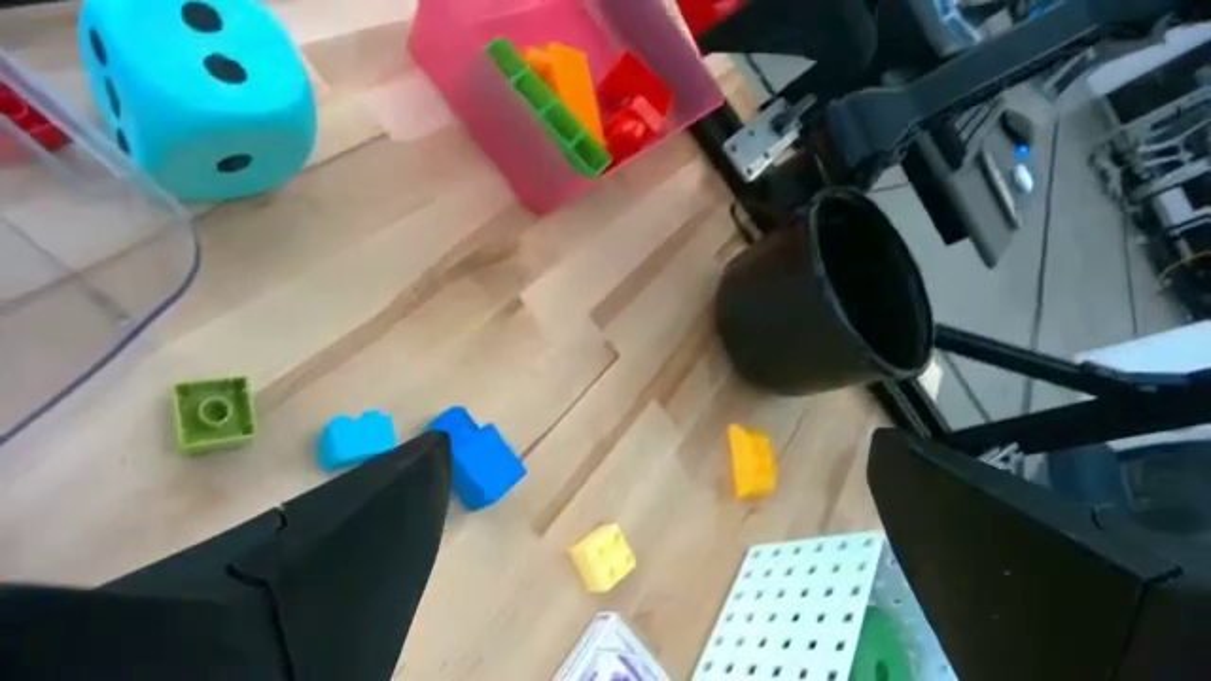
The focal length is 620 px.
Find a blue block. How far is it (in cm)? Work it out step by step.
Position in the image: (354, 437)
Opposite edges: (318, 448), (393, 427)
Apparent size = √((393 - 318)² + (448 - 427)²) = 78 px
Physical size ≈ 3.8 cm
Depth = focal length × physical size / apparent size = 620 × 3.8 / 78 = 30.2 cm
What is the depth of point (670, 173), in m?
0.614
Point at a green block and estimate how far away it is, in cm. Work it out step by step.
Position in the image: (212, 403)
Opposite edges: (210, 381), (217, 447)
Apparent size = √((217 - 210)² + (447 - 381)²) = 66 px
Physical size ≈ 3.3 cm
Depth = focal length × physical size / apparent size = 620 × 3.3 / 66 = 31.0 cm
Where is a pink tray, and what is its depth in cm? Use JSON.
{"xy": [456, 55], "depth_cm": 43.4}
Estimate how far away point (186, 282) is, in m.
0.317
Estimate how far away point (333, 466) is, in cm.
31.4
